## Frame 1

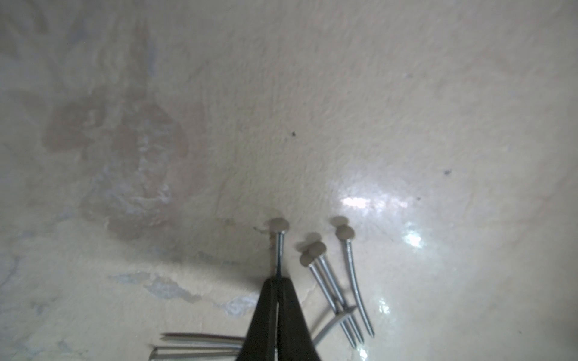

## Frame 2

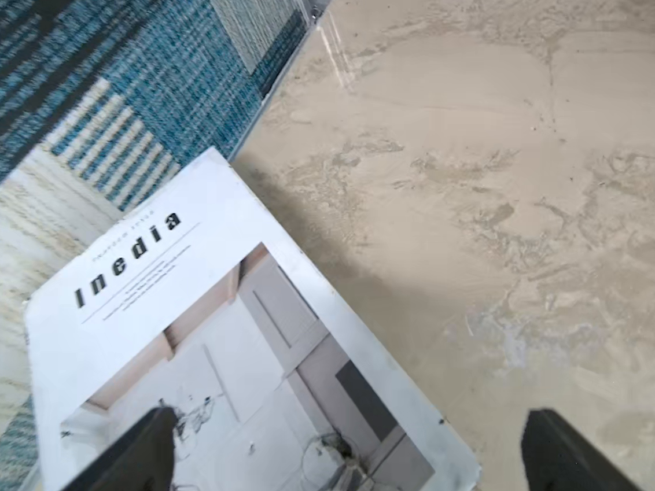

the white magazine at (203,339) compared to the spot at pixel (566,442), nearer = The spot at pixel (566,442)
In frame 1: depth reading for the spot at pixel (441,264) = 3.3 inches
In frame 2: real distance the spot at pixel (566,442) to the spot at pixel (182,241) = 9.8 inches
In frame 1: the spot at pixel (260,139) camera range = 2.4 inches
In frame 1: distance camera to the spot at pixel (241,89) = 2.1 inches
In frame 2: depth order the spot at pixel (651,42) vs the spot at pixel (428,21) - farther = The spot at pixel (428,21)
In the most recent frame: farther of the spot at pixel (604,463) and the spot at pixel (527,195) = The spot at pixel (527,195)
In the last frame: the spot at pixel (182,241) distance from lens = 10.9 inches
